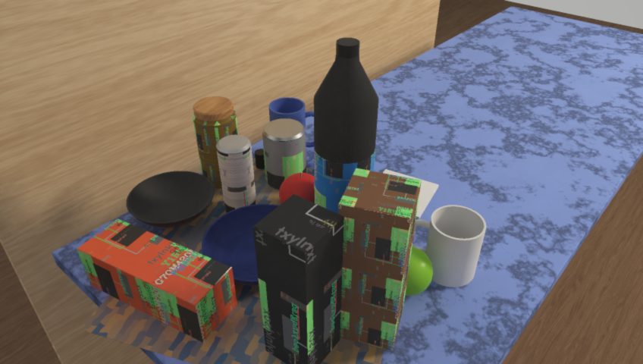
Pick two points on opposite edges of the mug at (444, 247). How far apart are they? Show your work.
Real span ≈ 11.2 cm
Endpoints: (436, 282), (455, 205)
Span in the image = sqrt((455 - 436)^2 + (282 - 205)^2) = 79 px
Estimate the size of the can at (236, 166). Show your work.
Real span ≈ 11.7 cm
Endpoints: (232, 135), (242, 206)
Span in the image = sqrt((242 - 232)^2 + (206 - 135)^2) = 72 px
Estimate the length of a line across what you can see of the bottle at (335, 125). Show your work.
Real span ≈ 8.4 cm
Endpoints: (314, 125), (376, 125)
Span in the image = 376 - 314 = 62 px
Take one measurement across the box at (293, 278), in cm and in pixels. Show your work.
Real span ≈ 9.3 cm
Endpoints: (258, 277), (341, 280)
Span in the image = sqrt((341 - 258)^2 + (280 - 277)^2) = 83 px
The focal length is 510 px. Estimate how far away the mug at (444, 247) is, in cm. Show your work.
Distance = focal length * real span / span in the image = 510 * 11.2 / 79 = 72.3 cm
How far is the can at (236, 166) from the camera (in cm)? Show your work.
Distance = focal length * real span / span in the image = 510 * 11.7 / 72 = 82.9 cm
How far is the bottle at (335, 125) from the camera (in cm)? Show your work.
Distance = focal length * real span / span in the image = 510 * 8.4 / 62 = 69.1 cm
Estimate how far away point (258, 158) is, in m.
0.95
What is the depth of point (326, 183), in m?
0.73
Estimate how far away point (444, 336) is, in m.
0.65
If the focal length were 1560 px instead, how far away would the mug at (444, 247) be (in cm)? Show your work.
Distance = focal length * real span / span in the image = 1560 * 11.2 / 79 = 221.2 cm
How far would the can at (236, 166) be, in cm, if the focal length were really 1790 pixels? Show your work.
Distance = focal length * real span / span in the image = 1790 * 11.7 / 72 = 290.9 cm
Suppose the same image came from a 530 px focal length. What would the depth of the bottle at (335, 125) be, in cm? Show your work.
Distance = focal length * real span / span in the image = 530 * 8.4 / 62 = 71.8 cm
